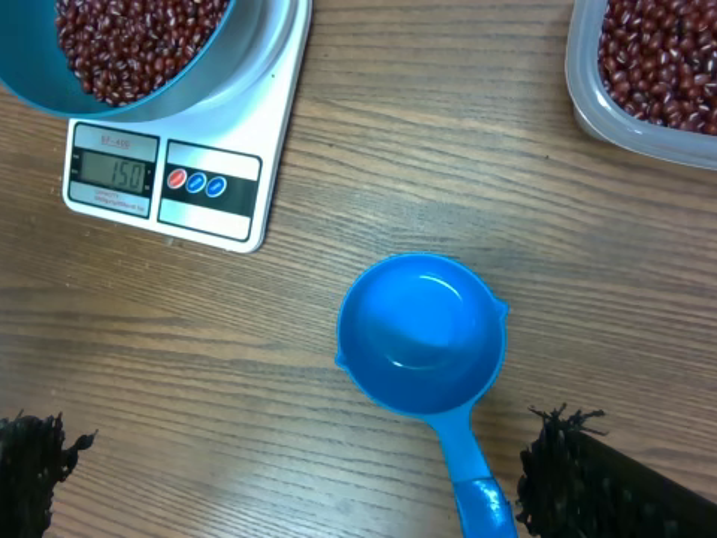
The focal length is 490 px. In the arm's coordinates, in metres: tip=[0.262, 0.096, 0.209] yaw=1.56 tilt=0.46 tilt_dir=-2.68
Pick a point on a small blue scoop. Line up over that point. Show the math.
Small blue scoop: at (421, 331)
Where the gripper would land: (373, 320)
Offset right in the image ≈ 0.027 m
Offset up in the image ≈ -0.006 m
Image right, in the arm's axes = (cos(yaw), sin(yaw)) = (cos(1.56), sin(1.56)) = (0.011, 1.000)
Image up, in the arm's axes = (-sin(yaw), cos(yaw)) = (-1.000, 0.011)
Move = offset right * image right + offset up * image up = 0.027 * (0.011, 1.000) + (-0.006) * (-1.000, 0.011) = (0.006, 0.027) m
Goal = tip + move = (0.262, 0.096) + (0.006, 0.027) = (0.268, 0.123) m
Distance to move = sqrt(0.006^2 + 0.027^2) = 0.028 m
Lined up to begin with (within 0.02 m)? 0.028 >= 0.02, so no
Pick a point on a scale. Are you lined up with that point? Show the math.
Scale: at (171, 177)
Where the gripper would land: (373, 320)
Offset right in the image ≈ -0.137 m
Offset up in the image ≈ 0.090 m
Image right, in the arm's axes = (cos(yaw), sin(yaw)) = (cos(1.56), sin(1.56)) = (0.011, 1.000)
Image up, in the arm's axes = (-sin(yaw), cos(yaw)) = (-1.000, 0.011)
Move = offset right * image right + offset up * image up = -0.137 * (0.011, 1.000) + 0.090 * (-1.000, 0.011) = (-0.092, -0.136) m
Goal = tip + move = (0.262, 0.096) + (-0.092, -0.136) = (0.170, -0.040) m
Distance to move = sqrt((-0.092)^2 + (-0.136)^2) = 0.164 m
Lined up (within 0.02 m)? 0.164 >= 0.02, so no
